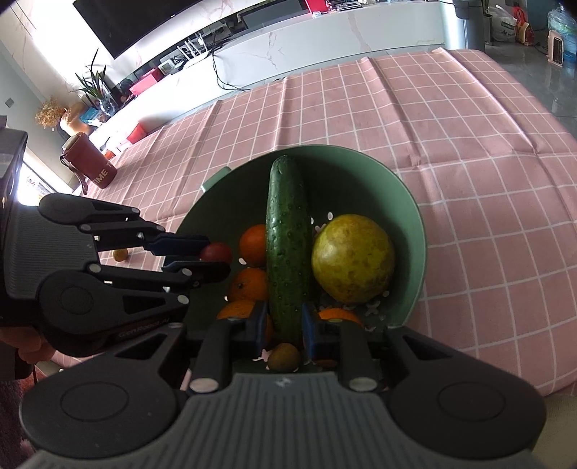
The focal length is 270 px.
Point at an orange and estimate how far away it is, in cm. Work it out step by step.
Pixel: (253, 240)
Opposite edges: (252, 226), (252, 266)
Apparent size = 266 − 226 = 40 px
Physical size ≈ 3.6 cm
Distance from the camera = focal length × physical size / apparent size = 270 × 3.6 / 40 = 24.3 cm
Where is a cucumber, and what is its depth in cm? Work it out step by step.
Pixel: (289, 235)
Opposite edges: (288, 156), (290, 342)
Apparent size = √((290 − 288)² + (342 − 156)²) = 186 px
Physical size ≈ 14.9 cm
Distance from the camera = focal length × physical size / apparent size = 270 × 14.9 / 186 = 21.6 cm
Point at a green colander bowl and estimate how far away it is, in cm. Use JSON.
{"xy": [343, 179], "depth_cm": 21.5}
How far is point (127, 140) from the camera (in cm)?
166.8
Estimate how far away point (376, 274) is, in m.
0.171
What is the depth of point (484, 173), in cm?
22.3
